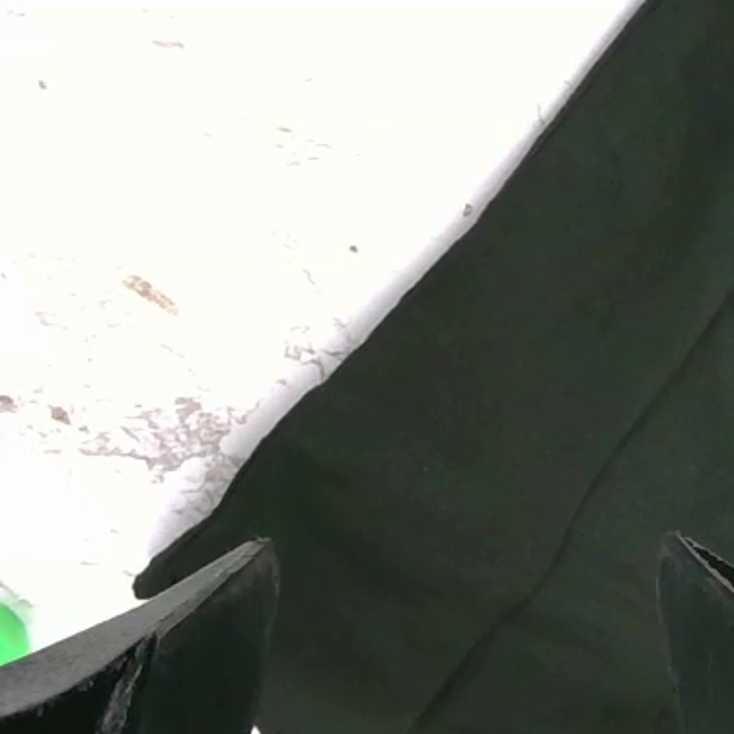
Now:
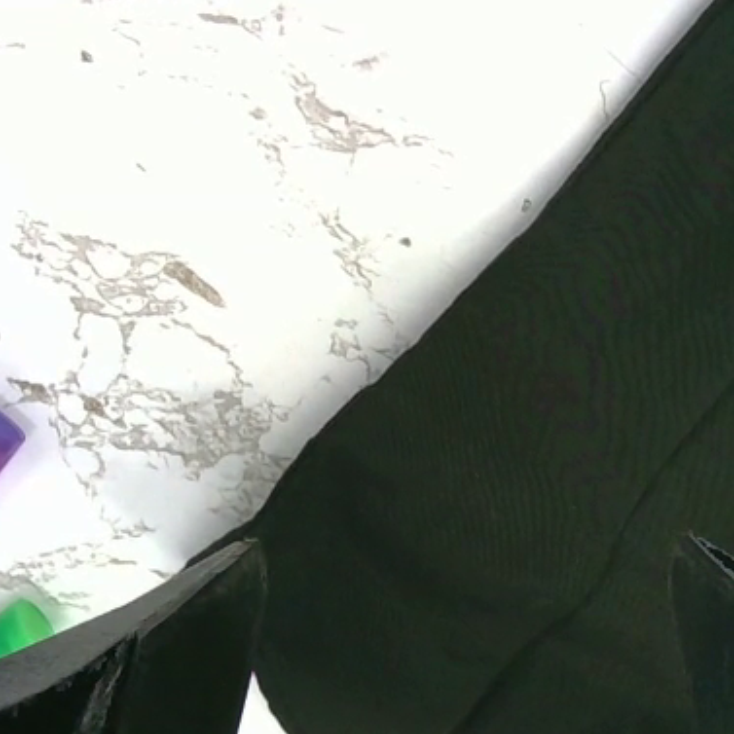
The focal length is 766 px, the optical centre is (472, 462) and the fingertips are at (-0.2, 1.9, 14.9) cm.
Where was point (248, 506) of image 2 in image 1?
[210, 506]
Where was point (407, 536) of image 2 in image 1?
[363, 529]
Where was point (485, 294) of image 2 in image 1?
[430, 295]
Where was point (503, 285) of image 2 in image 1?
[447, 285]
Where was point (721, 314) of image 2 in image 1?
[661, 307]
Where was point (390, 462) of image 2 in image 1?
[343, 459]
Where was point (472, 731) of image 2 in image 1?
[435, 718]
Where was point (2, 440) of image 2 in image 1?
out of view
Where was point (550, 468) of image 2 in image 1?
[499, 460]
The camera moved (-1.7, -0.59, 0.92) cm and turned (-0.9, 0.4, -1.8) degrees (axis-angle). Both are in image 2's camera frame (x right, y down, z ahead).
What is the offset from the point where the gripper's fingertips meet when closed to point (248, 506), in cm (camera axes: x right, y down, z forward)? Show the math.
Same point in image 1: (210, 506)
Lens distortion: small
Corrected for the turn = (210, 506) rotated by (0.9, -0.4, 1.8) degrees = (203, 486)
Shift in x = 203 - 248 = -45 px
Pixels from centre = 203 - 472 = -269 px
Depth = (focal length * move right - pixels from centre * move ahead) / shift = (766 * (-1.7) - (-269) * 0.92) / (-45) = (-1302.2 - (-247.48)) / (-45) = -1054.72 / (-45) = 23.4 cm
Right of the camera = (x - centre x) * depth / focal length = (248 - 472) * 23.4 / 766 = -6.8 cm
Down from the camera = (y - centre y) * depth / focal length = (506 - 462) * 23.4 / 766 = 1.3 cm
From the fingertips = (right, down, depth) - fingertips = (-6.8, 1.3, 23.4) - (-0.2, 1.9, 14.9) = (-6.6, -0.6, 8.5) cm
Between the fingers? no
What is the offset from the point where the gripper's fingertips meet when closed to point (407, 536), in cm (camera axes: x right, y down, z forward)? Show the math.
Same point in image 1: (363, 529)
Lens distortion: small
Corrected for the turn = (363, 529) rotated by (0.9, -0.4, 1.8) degrees = (356, 513)
Shift in x = 356 - 407 = -51 px
Pixels from centre = 356 - 472 = -116 px
Depth = (focal length * move right - pixels from centre * move ahead) / shift = (766 * (-1.7) - (-116) * 0.92) / (-51) = (-1302.2 - (-106.72)) / (-51) = -1195.48 / (-51) = 23.4 cm
Right of the camera = (x - centre x) * depth / focal length = (407 - 472) * 23.4 / 766 = -2.0 cm
Down from the camera = (y - centre y) * depth / focal length = (536 - 462) * 23.4 / 766 = 2.3 cm
From the fingertips = (right, down, depth) - fingertips = (-2.0, 2.3, 23.4) - (-0.2, 1.9, 14.9) = (-1.8, 0.4, 8.5) cm
Between the fingers? no
